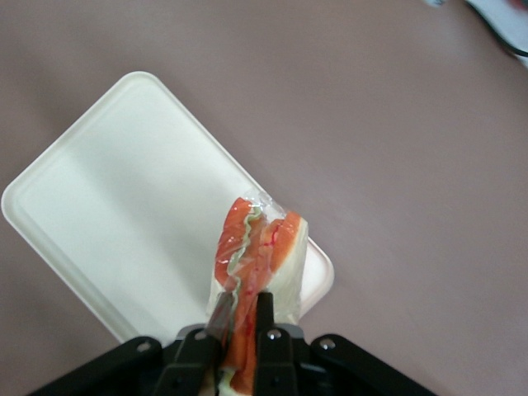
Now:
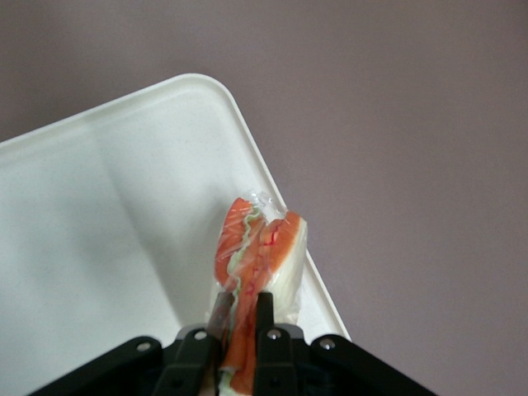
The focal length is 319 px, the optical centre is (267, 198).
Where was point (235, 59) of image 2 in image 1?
[155, 53]
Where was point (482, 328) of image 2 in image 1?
[381, 174]
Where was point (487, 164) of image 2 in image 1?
[357, 56]
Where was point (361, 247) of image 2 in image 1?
[273, 144]
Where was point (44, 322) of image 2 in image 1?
[100, 237]
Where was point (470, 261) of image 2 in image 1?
[360, 129]
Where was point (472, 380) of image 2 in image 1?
[381, 211]
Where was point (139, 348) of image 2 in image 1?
on the gripper
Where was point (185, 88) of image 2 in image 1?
[131, 83]
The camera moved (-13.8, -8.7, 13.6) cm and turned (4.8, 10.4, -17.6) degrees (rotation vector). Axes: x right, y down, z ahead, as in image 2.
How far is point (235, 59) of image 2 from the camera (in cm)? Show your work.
Match in image 1: (155, 53)
Lens distortion: small
With the camera's turn undone = (155, 53) rotated by (-4.8, -10.4, 17.6) degrees = (140, 39)
Shift in x = 140 − 235 = -95 px
Pixels from centre = 140 − 267 = -127 px
Depth = (focal length × move right − pixels from centre × move ahead) ÷ shift = (319 × (-13.8) − (-127) × 13.6) ÷ (-95) = (-4402.2 − (-1727.2)) ÷ (-95) = -2675 ÷ (-95) = 28.2 cm
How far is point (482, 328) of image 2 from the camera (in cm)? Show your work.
Match in image 1: (381, 174)
Lens distortion: small
With the camera's turn undone = (381, 174) rotated by (-4.8, -10.4, 17.6) degrees = (318, 226)
Shift in x = 318 − 482 = -164 px
Pixels from centre = 318 − 267 = 51 px
Depth = (focal length × move right − pixels from centre × move ahead) ÷ shift = (319 × (-13.8) − 51 × 13.6) ÷ (-164) = (-4402.2 − 693.6) ÷ (-164) = -5095.8 ÷ (-164) = 31.1 cm
